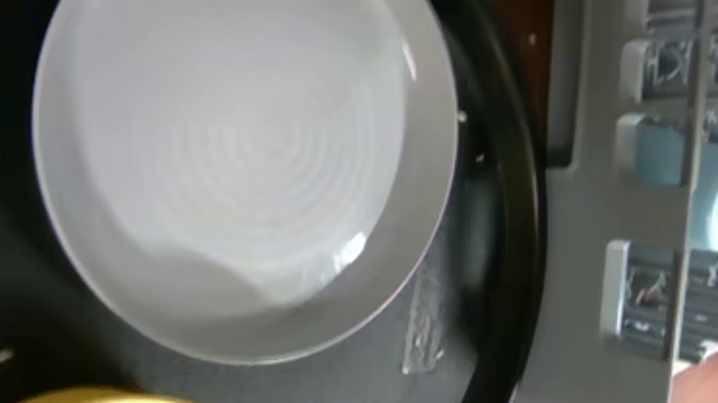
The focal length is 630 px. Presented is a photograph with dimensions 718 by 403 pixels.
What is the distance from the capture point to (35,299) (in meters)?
0.229

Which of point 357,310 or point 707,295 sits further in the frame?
point 707,295

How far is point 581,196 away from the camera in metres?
0.376

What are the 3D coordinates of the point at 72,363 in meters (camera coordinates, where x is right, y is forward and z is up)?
(-0.105, 0.238, -0.060)

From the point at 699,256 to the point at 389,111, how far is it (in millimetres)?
332

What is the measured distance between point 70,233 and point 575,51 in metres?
0.289

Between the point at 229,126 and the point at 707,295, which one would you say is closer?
the point at 229,126

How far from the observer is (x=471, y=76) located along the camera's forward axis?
0.342 metres

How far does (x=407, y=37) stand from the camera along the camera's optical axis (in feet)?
0.989

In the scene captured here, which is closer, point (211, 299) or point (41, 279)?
point (41, 279)

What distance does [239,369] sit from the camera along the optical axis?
27.9 cm

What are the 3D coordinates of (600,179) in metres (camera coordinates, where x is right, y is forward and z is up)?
(0.144, 0.365, 0.013)

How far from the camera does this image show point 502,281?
1.242ft

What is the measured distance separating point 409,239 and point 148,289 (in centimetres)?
12.4

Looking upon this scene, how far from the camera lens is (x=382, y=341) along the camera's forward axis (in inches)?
12.87

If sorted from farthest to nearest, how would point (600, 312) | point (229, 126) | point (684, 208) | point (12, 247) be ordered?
point (600, 312)
point (684, 208)
point (229, 126)
point (12, 247)

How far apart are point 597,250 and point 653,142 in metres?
0.073

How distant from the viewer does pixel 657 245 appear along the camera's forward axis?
34.5 centimetres

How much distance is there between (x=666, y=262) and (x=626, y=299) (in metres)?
0.037

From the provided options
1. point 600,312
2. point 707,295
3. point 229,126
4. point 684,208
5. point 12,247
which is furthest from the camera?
point 707,295

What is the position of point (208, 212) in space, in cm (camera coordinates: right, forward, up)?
(-6.1, 26.1, -0.5)

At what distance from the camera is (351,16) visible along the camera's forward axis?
288mm

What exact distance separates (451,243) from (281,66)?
0.458ft
